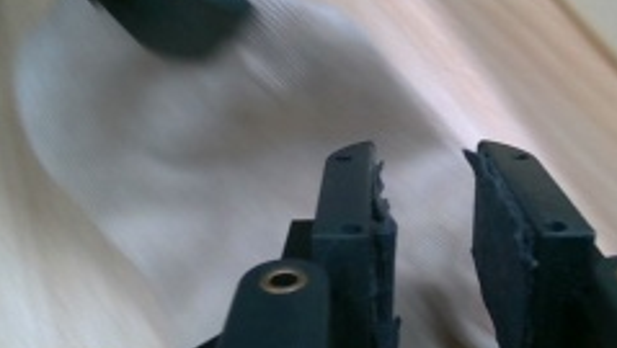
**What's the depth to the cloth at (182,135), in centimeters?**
Looks like 12.0 centimeters.

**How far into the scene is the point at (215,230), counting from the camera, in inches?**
It's 4.6 inches away.

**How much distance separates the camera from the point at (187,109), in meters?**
0.118 meters.

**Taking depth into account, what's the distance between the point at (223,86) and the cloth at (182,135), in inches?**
roughly 0.6 inches

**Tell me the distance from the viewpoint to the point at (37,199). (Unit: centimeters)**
About 15.4 centimeters.

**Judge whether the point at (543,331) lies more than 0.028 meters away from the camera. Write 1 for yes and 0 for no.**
1

